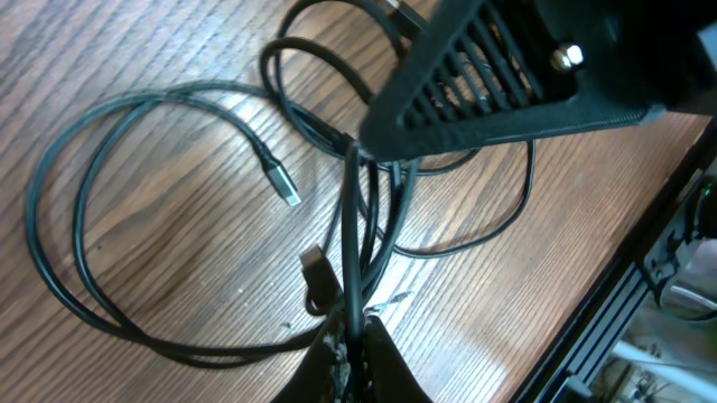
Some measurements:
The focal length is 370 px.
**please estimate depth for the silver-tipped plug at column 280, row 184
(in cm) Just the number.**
22.5

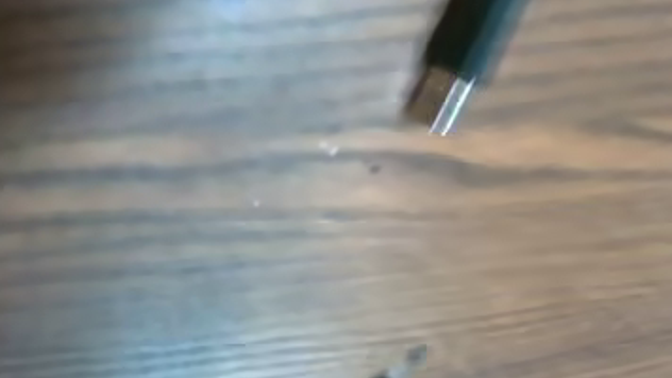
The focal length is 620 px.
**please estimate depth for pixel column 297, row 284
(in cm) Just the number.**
14.9

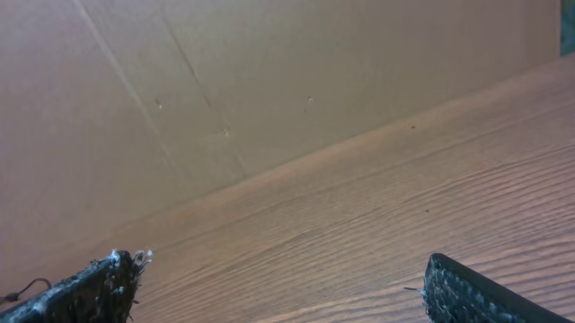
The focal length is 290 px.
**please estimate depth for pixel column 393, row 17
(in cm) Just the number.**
52.9

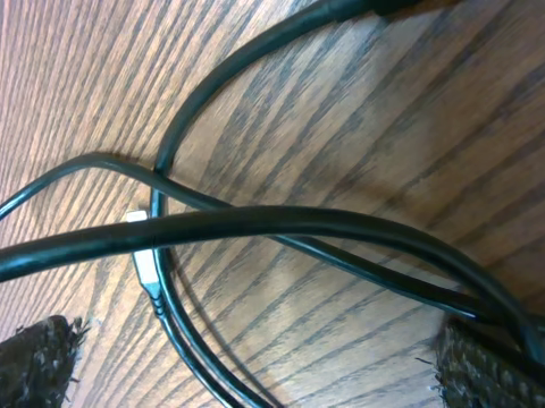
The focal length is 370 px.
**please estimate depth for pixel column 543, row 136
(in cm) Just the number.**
7.1

